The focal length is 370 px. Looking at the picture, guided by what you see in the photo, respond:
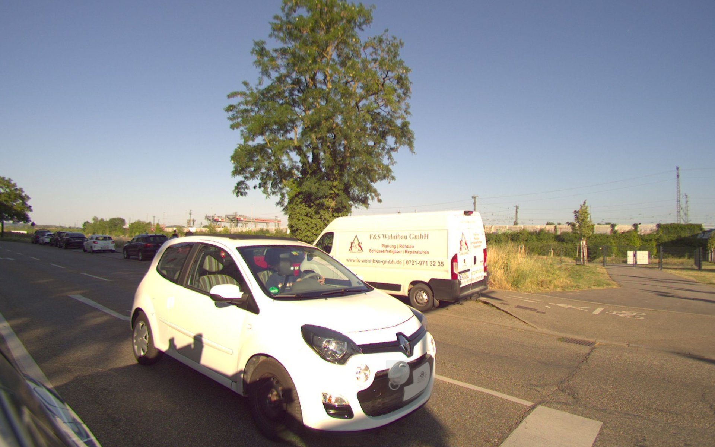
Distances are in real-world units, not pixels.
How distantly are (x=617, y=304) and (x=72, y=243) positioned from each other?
141 feet

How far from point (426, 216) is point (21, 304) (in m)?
8.83

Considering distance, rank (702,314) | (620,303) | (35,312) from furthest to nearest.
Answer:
(620,303) > (702,314) > (35,312)

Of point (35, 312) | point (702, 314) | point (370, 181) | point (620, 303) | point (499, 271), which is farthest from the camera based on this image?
point (370, 181)

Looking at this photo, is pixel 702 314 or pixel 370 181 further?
pixel 370 181

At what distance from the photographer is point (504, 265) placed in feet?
45.4

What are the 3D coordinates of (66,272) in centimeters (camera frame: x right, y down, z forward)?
(-1097, 189, 1427)

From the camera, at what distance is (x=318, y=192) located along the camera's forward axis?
19.3m

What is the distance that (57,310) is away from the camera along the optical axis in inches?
275

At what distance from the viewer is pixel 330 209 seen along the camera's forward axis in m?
22.2

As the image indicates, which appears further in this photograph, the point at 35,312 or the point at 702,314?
the point at 702,314

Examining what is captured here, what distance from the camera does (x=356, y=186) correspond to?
22114mm

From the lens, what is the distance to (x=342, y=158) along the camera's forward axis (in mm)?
20494

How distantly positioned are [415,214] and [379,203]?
12692mm

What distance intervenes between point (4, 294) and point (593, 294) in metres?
16.3

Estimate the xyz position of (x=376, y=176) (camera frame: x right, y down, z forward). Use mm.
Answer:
(1423, -2559, 21336)

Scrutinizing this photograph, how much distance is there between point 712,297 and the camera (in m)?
12.0

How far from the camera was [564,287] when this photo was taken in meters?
13.8

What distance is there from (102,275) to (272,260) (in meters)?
12.9

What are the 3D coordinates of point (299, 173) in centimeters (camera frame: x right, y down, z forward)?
(-307, -281, 2195)

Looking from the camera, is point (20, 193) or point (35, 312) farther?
point (20, 193)

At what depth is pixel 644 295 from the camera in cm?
1197

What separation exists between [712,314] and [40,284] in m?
17.8
